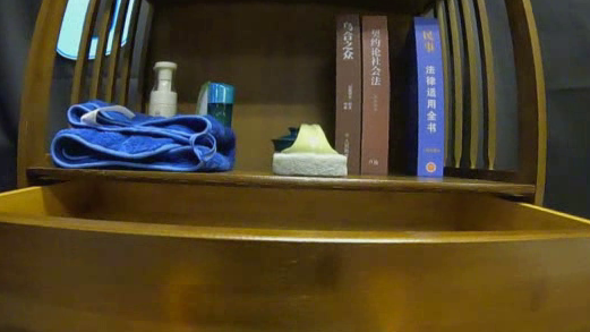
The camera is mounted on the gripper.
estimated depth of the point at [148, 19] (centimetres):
62
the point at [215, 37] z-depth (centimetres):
65
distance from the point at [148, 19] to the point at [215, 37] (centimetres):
14
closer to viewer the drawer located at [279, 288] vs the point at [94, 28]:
drawer located at [279, 288]
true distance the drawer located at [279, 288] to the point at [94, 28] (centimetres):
51
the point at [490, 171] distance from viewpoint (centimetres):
42
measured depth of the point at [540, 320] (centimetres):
14
